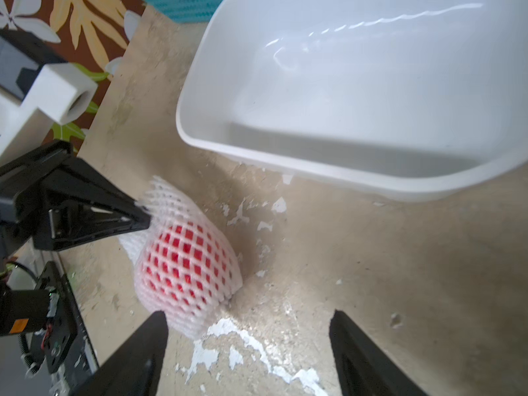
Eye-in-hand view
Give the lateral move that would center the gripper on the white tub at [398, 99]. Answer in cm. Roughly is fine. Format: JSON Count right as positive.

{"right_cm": 11}

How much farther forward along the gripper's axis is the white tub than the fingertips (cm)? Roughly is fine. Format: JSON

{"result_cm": 12}

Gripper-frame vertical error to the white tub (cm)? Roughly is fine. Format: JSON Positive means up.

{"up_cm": 7}

